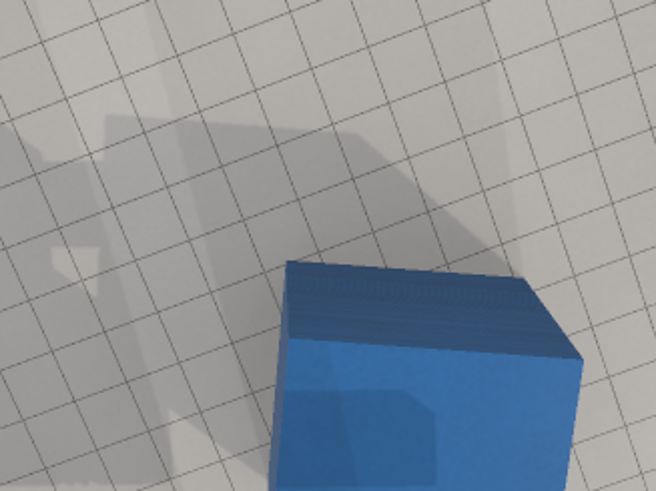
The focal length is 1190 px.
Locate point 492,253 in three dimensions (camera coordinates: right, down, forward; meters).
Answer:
(0.023, 0.001, 0.166)

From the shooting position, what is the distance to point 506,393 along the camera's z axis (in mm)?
136

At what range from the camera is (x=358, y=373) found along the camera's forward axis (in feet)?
0.441

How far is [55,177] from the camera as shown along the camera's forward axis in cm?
16.1

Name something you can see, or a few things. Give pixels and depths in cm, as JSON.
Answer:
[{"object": "block", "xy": [418, 443], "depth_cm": 13.7}]

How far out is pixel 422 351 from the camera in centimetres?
13.4

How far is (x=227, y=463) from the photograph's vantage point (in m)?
0.172

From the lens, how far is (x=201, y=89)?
0.159 metres

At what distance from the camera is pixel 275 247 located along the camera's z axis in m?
0.165

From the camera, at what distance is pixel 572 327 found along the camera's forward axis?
0.169 metres

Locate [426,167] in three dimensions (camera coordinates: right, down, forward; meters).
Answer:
(0.013, -0.011, 0.163)
